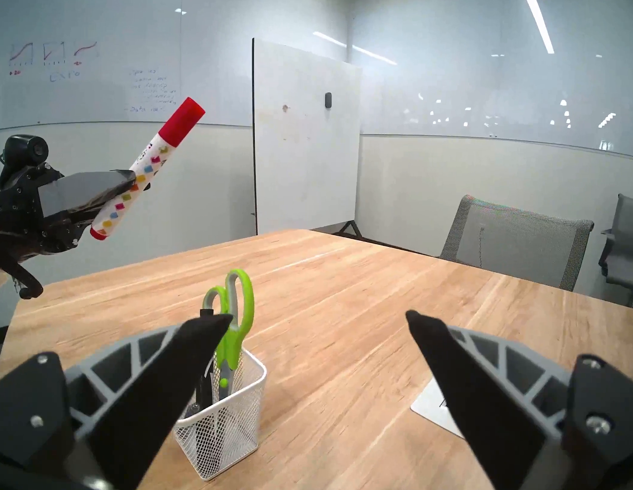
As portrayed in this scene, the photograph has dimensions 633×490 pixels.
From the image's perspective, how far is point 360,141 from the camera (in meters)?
3.015

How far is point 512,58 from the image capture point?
189.6 cm

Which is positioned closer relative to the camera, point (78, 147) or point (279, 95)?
point (78, 147)

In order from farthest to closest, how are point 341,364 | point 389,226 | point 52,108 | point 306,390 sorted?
point 389,226 > point 52,108 > point 341,364 > point 306,390

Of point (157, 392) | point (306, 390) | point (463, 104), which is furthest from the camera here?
point (463, 104)

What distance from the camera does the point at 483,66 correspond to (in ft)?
6.750

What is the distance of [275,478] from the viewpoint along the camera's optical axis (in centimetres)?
26.7

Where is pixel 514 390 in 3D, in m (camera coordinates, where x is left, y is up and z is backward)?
(-0.047, -0.034, -0.062)

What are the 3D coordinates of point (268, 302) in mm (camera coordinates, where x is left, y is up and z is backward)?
(100, -120, -609)

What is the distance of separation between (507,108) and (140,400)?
2689 mm

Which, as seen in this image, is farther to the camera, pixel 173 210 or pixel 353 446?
pixel 173 210

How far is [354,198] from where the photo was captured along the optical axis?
9.883 feet

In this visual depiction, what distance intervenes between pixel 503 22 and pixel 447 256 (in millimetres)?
2129

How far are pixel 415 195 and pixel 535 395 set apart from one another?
2.846m

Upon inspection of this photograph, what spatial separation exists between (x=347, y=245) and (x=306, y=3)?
8.341ft

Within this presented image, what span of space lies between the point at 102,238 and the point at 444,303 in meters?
0.621

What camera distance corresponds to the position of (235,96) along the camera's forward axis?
214.3 centimetres

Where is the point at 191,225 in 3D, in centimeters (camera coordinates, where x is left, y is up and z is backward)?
(94.0, 15.2, -215.3)

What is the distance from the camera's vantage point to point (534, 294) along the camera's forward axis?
0.662 meters

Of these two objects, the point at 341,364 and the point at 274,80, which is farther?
the point at 274,80

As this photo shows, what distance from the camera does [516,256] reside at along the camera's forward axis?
2.914 feet

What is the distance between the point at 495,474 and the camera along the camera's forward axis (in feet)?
0.203

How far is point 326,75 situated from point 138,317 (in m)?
2.411
